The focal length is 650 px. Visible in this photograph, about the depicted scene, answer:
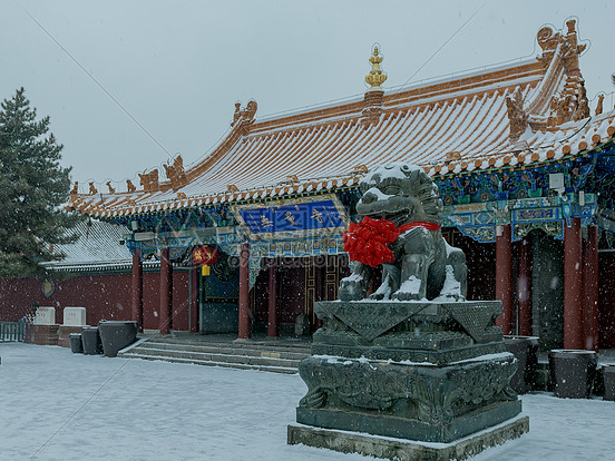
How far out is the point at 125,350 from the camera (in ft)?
40.7

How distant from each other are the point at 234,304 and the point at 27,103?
8.81m

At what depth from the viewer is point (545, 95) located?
11149 mm

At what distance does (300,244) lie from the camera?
11.6 metres

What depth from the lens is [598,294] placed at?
11264mm

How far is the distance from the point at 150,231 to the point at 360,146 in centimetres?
473

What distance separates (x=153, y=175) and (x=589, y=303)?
858 centimetres

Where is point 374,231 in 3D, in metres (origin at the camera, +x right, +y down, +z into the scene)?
(0.52, 0.01, 5.13)

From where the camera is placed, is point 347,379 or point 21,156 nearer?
point 347,379

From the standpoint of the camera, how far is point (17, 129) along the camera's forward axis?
691 inches

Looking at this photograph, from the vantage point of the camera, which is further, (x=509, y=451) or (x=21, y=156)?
(x=21, y=156)

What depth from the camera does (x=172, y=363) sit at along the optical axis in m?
11.4

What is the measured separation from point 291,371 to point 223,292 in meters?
4.99

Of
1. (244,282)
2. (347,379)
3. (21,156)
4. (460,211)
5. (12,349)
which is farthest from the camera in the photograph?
(21,156)

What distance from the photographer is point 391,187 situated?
17.4ft

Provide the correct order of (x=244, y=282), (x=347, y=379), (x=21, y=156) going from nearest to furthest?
(x=347, y=379) → (x=244, y=282) → (x=21, y=156)

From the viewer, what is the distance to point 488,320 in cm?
563

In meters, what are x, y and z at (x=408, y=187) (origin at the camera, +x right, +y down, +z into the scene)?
(0.80, -0.34, 5.29)

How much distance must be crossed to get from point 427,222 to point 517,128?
4.96m

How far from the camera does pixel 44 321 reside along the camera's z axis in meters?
16.3

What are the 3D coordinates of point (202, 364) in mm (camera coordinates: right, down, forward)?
(-1860, 2372, 11271)

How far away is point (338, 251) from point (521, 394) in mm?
4033

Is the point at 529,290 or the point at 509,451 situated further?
the point at 529,290
